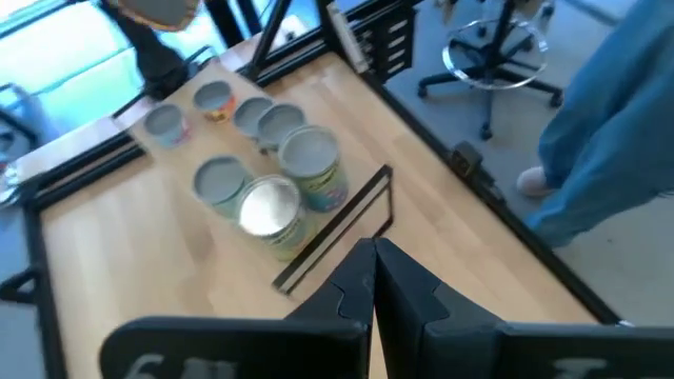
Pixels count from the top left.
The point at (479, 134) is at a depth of 1.6 m.
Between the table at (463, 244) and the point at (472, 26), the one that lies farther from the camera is the point at (472, 26).
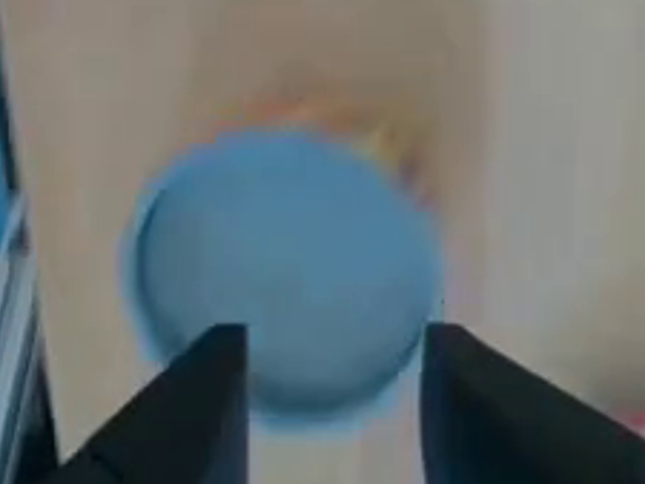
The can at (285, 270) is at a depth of 0.2 m.
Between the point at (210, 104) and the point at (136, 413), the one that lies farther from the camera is the point at (210, 104).
